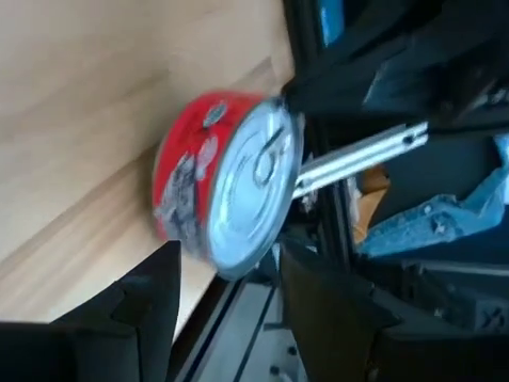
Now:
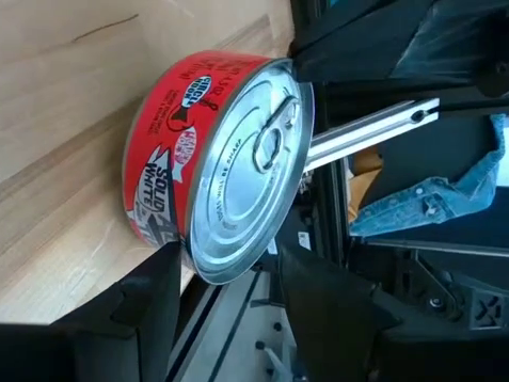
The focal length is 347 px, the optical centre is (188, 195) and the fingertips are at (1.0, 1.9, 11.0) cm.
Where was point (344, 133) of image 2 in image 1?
[342, 155]
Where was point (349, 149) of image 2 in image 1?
[348, 170]
